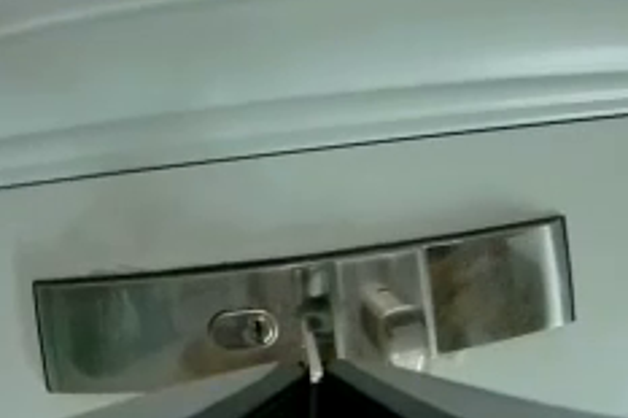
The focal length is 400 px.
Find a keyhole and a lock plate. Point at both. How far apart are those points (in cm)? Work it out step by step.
Keyhole: pixel (243, 330), depth ~ 21.3 cm
Lock plate: pixel (481, 287), depth ~ 21.9 cm
Gap across the image ~ 13.7 cm
Depth gap = 21.9 - 21.3 = 0.6 cm
Total distance = sqrt(gap across the image**2 + depth gap**2) = sqrt(13.7**2 + 0.6**2) = 13.7 cm
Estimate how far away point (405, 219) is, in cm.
22.8
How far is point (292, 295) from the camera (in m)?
0.216
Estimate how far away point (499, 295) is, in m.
0.219
